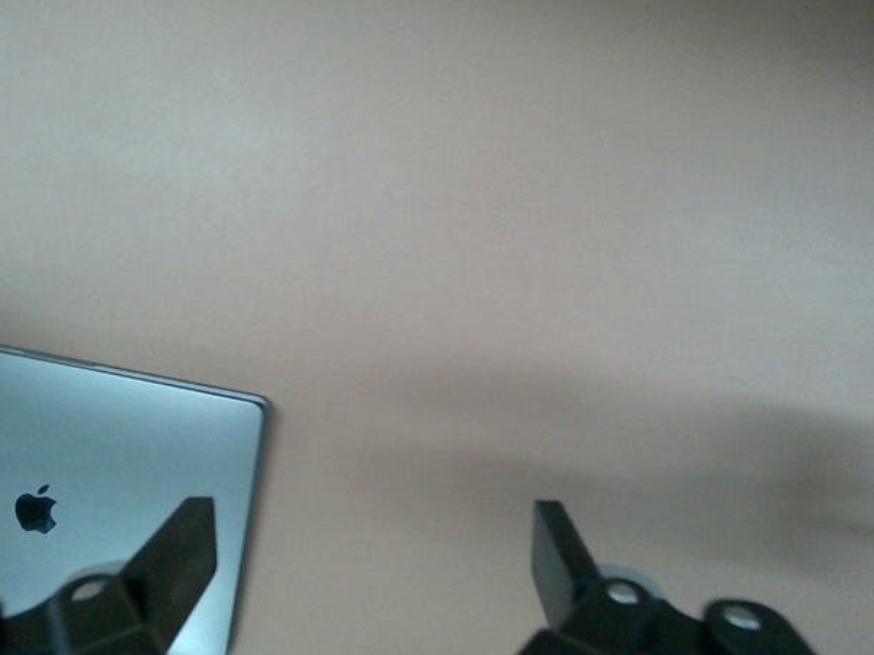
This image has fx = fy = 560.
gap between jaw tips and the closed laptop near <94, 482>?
32.8cm away.
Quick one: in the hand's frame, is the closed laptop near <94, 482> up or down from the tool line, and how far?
You'd move 9.0cm down.
